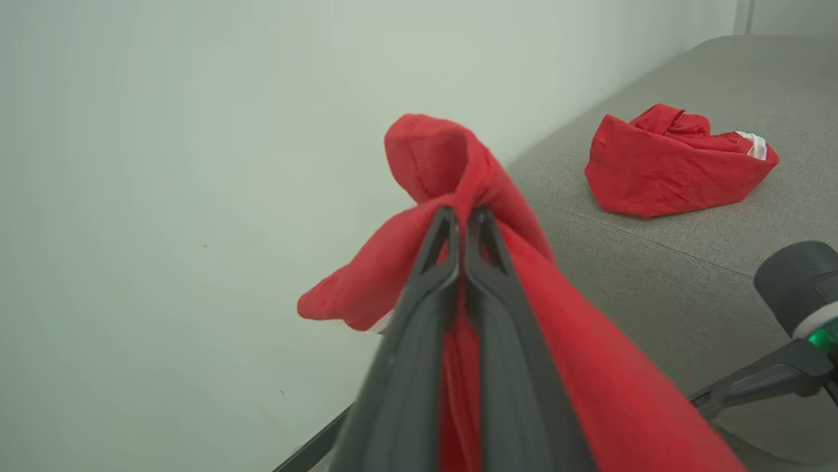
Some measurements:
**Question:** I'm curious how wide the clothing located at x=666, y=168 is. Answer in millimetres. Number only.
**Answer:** 127

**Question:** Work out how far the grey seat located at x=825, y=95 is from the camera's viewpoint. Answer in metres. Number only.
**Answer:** 0.656

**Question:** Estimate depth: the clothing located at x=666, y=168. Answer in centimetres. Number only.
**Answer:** 47.0

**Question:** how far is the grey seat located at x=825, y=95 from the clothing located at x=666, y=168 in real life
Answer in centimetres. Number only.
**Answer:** 45.0

